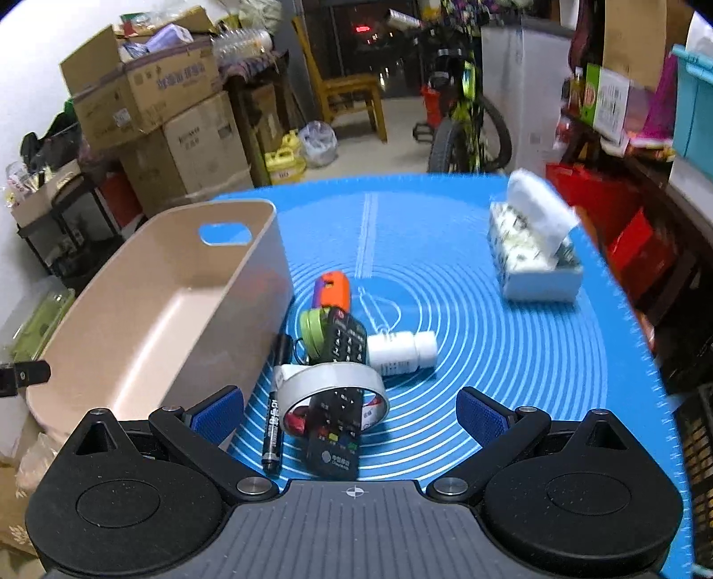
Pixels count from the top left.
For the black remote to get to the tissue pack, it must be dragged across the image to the right.
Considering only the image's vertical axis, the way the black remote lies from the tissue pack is down.
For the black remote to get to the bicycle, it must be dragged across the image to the right.
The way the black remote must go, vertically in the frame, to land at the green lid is up.
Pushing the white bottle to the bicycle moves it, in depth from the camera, farther
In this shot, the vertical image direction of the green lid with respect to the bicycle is down.
